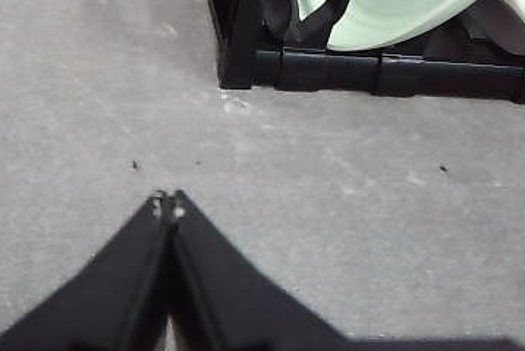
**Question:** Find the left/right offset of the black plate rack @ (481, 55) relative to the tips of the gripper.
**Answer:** Right 17.9 centimetres

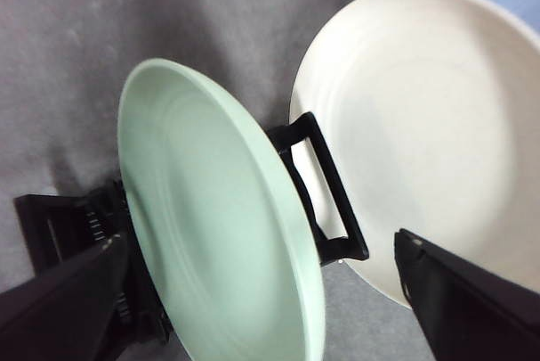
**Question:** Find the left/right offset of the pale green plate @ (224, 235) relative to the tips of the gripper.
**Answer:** Left 2.2 centimetres

